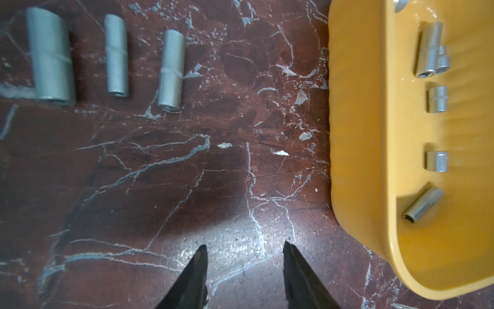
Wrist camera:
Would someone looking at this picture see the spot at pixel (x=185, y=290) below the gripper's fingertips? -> yes
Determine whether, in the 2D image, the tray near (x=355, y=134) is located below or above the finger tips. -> above
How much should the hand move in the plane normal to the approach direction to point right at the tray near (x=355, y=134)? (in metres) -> 0.074 m right, then 0.046 m up
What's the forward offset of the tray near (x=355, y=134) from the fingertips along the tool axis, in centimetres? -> approx. 4.8 cm
